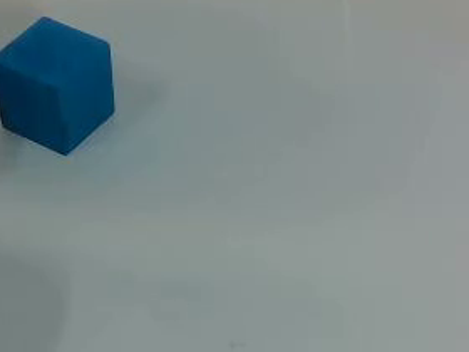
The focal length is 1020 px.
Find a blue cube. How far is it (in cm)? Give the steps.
Pixel: (51, 84)
Edge pixels: (29, 139), (76, 29)
Span in the image = √((76 - 29)² + (139 - 29)²) = 120 px
True span ≈ 6.7 cm
Distance = focal length × true span / span in the image = 1020 × 6.7 / 120 = 57.0 cm
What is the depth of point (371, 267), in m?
0.52
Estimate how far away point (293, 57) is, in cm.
63.5
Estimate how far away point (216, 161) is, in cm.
57.7
